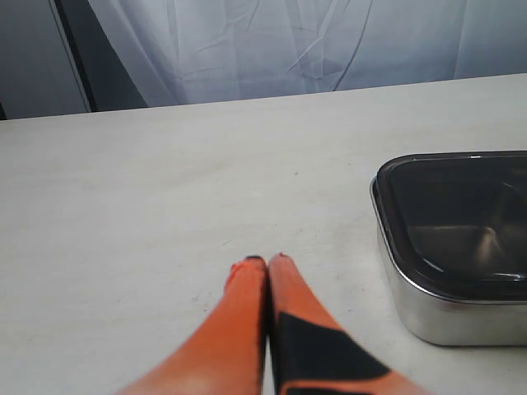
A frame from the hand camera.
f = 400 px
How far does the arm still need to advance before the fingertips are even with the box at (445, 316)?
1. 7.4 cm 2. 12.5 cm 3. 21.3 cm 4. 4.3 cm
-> 2
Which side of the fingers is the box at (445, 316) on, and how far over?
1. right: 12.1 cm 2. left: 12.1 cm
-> 1
